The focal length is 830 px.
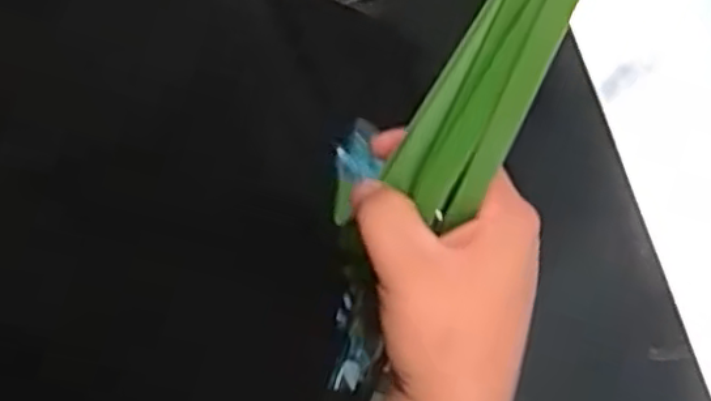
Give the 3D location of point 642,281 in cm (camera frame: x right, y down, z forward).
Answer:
(50.3, 14.4, 140.4)

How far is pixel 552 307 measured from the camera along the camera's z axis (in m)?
1.515

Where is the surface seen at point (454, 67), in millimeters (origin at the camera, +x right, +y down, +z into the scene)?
(43, -58, 358)

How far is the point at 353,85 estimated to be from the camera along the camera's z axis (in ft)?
1.719

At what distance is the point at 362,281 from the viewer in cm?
42.2

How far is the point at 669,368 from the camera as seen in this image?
137.0 centimetres

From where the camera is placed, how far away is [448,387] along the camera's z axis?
0.348 meters

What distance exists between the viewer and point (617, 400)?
1423 millimetres

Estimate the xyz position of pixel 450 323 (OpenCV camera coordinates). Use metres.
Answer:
(0.040, 0.051, 0.345)

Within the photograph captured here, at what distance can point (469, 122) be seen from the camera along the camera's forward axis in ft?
1.165

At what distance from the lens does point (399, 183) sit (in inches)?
14.47

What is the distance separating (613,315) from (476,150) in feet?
3.877

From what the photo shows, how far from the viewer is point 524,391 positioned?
152.2 cm

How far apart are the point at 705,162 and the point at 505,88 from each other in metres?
0.493
